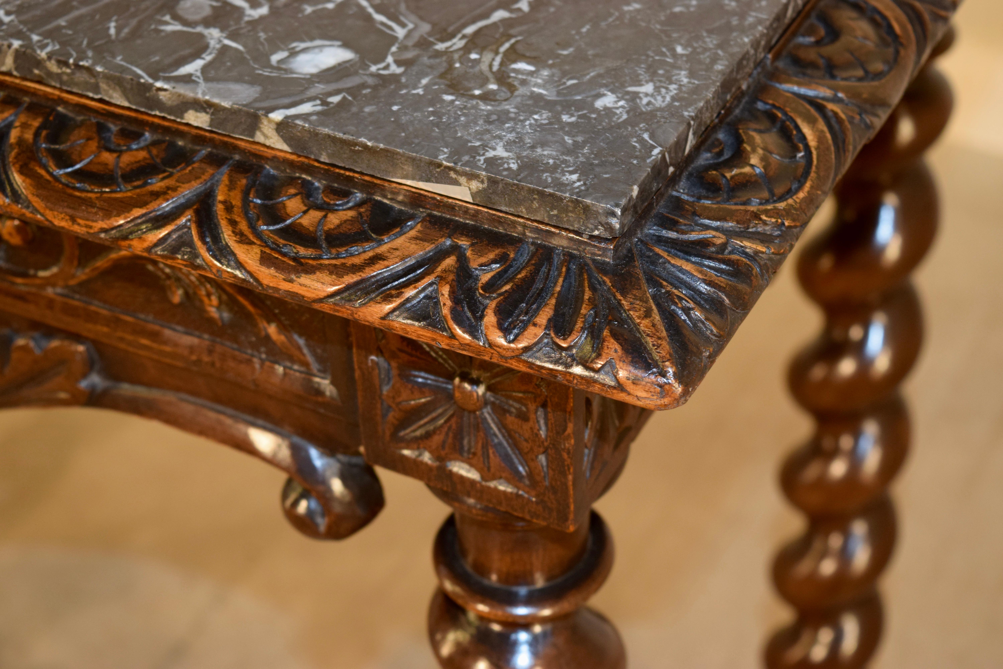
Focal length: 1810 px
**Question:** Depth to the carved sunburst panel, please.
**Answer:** 22.7 inches.

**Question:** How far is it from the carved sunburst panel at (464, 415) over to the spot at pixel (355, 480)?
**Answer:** 3.0 inches.

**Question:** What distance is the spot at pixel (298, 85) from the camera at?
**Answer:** 22.2 inches.

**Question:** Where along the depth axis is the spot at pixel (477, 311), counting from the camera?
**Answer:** 20.3 inches.

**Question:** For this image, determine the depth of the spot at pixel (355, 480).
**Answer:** 25.1 inches.

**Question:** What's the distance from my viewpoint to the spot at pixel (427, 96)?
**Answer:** 22.0 inches.

